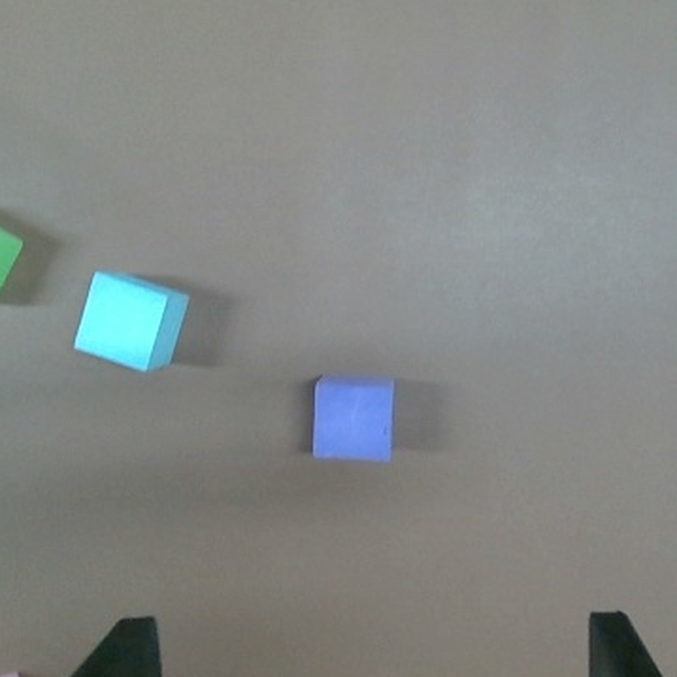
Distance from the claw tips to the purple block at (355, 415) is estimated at 15.9in.
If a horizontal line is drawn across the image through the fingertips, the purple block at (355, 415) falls above it.
